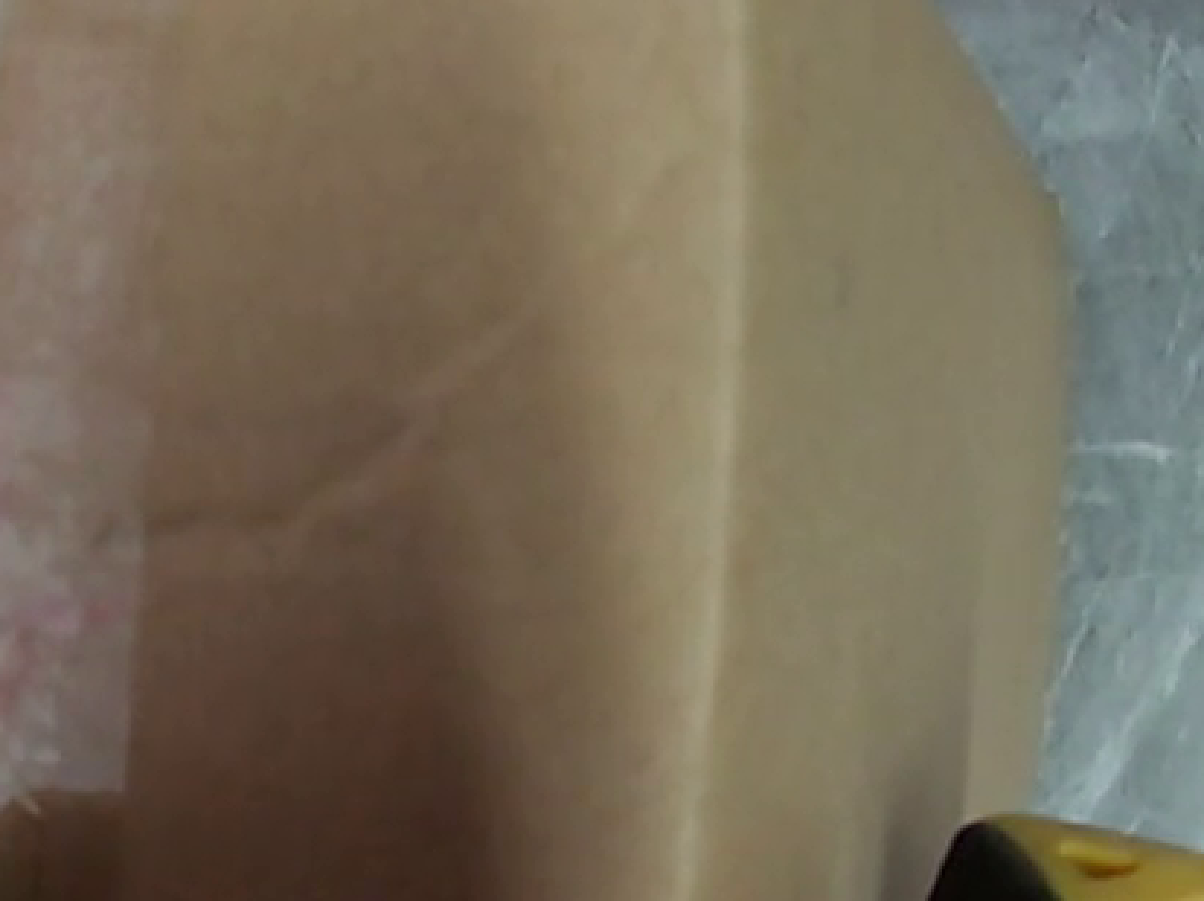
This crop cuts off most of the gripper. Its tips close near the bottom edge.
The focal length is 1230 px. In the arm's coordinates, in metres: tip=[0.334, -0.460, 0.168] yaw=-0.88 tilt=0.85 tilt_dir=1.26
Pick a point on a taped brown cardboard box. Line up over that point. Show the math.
Taped brown cardboard box: pixel (423, 265)
Where the gripper would land: (484, 895)
Offset right in the picture ≈ 0.002 m
Offset up in the picture ≈ 0.049 m
Picture right, in the arm's axes = (cos(yaw), sin(yaw)) = (cos(-0.88), sin(-0.88)) = (0.637, -0.771)
Picture up, in the arm's axes = (-sin(yaw), cos(yaw)) = (0.771, 0.637)
Move = offset right * picture right + offset up * picture up = 0.002 * (0.637, -0.771) + 0.049 * (0.771, 0.637) = (0.039, 0.030) m
New position = tip + move = (0.334, -0.460) + (0.039, 0.030) = (0.373, -0.430) m
Length of the move = sqrt(0.039^2 + 0.030^2) = 0.049 m
Already lined up (within 0.02 m)? 0.049 >= 0.02, so no
